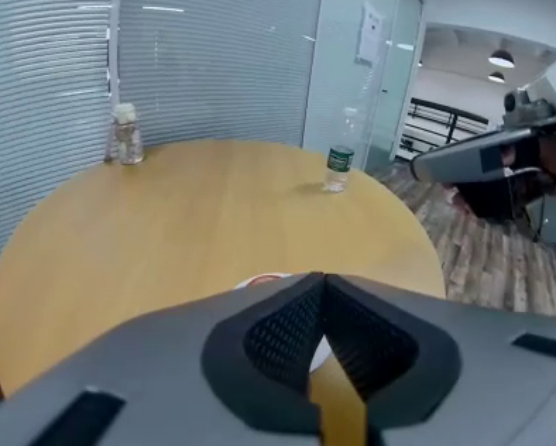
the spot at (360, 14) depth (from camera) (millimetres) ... 1038
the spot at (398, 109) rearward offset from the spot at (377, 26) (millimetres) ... 1053
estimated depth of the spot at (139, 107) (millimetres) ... 708
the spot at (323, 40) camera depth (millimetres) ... 1015
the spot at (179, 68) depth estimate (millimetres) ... 707
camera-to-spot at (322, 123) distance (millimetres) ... 1426
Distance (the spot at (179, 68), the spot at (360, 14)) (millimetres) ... 1422
